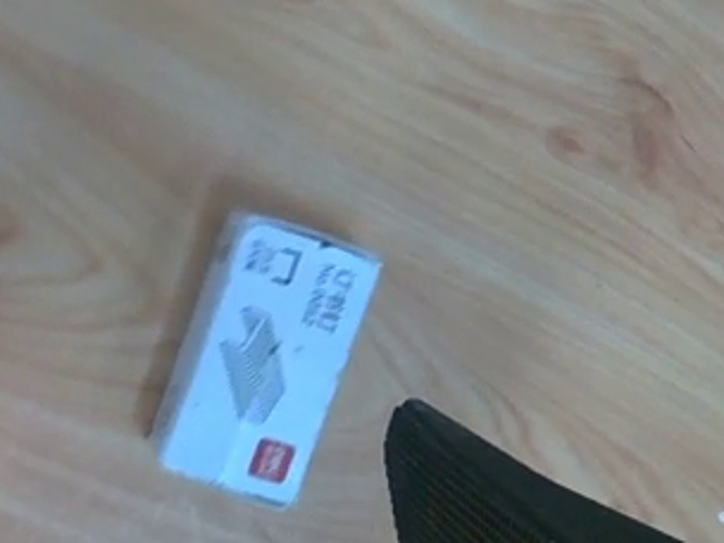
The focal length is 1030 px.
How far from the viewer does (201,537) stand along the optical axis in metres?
0.23

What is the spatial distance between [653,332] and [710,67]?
6.1 cm

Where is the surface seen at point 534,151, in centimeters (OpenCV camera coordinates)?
(3.7, -2.7, 24.3)

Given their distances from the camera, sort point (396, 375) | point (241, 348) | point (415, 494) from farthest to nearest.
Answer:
point (396, 375) > point (241, 348) > point (415, 494)

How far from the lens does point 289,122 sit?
22.2 centimetres

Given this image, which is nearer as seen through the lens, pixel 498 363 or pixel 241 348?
pixel 241 348

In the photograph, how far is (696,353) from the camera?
264 millimetres

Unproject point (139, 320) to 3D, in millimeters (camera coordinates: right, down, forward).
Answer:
(-48, 11, 217)

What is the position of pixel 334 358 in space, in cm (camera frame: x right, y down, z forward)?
(-0.6, 1.8, 21.5)

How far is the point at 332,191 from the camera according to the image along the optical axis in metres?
0.23

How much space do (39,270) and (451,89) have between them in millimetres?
98

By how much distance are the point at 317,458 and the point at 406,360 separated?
0.03 metres

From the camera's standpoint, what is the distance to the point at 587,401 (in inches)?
10.06

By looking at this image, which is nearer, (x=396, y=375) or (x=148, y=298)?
(x=148, y=298)

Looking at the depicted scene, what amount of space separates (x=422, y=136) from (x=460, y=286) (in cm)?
3.5

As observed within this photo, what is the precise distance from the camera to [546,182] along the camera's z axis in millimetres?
245

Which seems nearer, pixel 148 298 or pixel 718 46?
pixel 148 298

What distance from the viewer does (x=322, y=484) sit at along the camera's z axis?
0.24 metres

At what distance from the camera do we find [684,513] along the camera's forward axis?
26.9 centimetres

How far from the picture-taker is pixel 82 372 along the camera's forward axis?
0.21 metres

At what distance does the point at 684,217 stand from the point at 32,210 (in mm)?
149

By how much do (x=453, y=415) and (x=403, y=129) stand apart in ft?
0.22

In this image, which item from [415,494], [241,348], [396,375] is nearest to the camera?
[415,494]
